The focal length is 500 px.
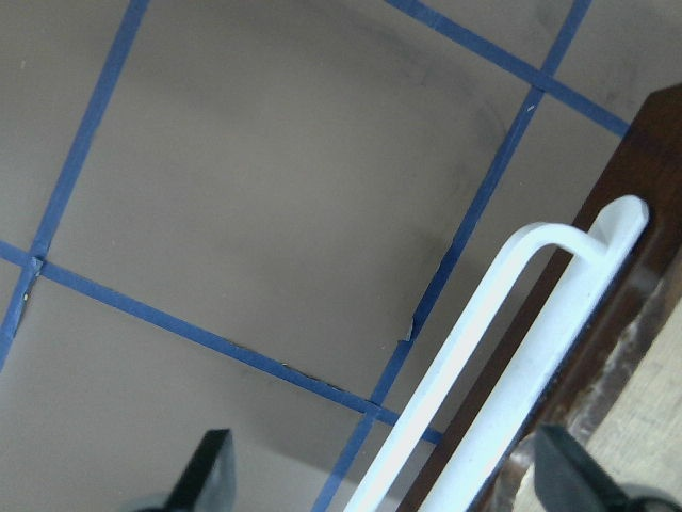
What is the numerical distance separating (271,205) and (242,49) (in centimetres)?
9.4

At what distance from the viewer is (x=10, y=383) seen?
318mm

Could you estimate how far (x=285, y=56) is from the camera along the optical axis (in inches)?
11.78

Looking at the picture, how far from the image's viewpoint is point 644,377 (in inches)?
7.42

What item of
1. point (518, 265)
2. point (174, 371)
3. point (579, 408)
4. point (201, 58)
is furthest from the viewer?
point (174, 371)

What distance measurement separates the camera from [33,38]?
0.930 feet

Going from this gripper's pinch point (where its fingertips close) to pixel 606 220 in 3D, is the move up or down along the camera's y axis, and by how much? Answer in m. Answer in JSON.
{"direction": "up", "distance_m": 0.072}

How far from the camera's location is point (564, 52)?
1.036 feet

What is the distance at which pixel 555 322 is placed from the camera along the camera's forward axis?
0.18 m

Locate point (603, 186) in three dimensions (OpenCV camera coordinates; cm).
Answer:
(11.6, -3.2, 21.9)

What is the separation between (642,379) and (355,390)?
0.19m

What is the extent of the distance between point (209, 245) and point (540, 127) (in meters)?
0.23

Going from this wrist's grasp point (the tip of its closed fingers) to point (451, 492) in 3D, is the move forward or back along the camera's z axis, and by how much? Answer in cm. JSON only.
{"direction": "forward", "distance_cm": 3.0}

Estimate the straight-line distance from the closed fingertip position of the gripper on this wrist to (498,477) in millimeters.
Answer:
51

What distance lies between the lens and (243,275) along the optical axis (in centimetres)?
32.1

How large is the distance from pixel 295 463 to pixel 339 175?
0.663ft

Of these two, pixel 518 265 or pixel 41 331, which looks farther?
pixel 41 331

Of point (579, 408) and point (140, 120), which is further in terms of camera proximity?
point (140, 120)

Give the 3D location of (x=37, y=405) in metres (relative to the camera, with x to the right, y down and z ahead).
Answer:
(-0.199, 0.097, 0.323)

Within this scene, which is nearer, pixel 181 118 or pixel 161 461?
pixel 181 118

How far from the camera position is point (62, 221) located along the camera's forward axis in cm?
30.4

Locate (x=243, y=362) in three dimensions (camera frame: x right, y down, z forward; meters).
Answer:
(-0.066, 0.070, 0.331)

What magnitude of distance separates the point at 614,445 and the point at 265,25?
0.926 ft

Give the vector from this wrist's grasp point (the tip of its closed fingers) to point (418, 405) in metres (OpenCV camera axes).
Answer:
(0.017, 0.000, 0.032)

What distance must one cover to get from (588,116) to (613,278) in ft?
0.63

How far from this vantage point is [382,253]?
1.073 ft

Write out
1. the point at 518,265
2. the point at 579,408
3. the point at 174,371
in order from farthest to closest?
the point at 174,371, the point at 518,265, the point at 579,408
